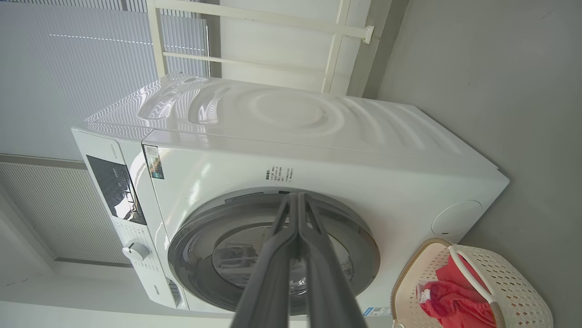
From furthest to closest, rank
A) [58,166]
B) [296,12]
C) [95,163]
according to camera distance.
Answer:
[58,166], [296,12], [95,163]

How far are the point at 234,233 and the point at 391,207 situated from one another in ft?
1.081

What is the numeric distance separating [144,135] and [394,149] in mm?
460

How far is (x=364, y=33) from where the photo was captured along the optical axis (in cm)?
106.7

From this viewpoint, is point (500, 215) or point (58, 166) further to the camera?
point (58, 166)

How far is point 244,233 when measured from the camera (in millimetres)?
483

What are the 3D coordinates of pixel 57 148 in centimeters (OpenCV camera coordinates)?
(-150.7, -21.0, 138.5)

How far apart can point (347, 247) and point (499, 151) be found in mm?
392

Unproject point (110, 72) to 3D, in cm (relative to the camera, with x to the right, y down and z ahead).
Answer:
(-97.0, -58.7, 117.1)

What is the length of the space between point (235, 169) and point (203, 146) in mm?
65

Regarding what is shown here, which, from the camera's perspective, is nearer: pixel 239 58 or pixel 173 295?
pixel 173 295

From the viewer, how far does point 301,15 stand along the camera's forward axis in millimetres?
1041

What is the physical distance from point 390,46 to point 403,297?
0.986 m

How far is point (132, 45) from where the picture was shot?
1.106 m

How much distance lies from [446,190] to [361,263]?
0.752 ft

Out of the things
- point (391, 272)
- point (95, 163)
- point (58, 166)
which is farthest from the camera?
point (58, 166)

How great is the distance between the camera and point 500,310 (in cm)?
30.1

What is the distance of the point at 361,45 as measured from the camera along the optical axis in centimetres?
113.2

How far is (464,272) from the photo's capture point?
36.2 centimetres

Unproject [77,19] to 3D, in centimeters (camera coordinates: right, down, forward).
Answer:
(-104.3, -78.9, 102.6)

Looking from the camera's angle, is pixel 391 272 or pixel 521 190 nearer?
pixel 521 190

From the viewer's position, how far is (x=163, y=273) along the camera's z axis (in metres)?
0.560

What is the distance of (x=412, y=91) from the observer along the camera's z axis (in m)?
0.803
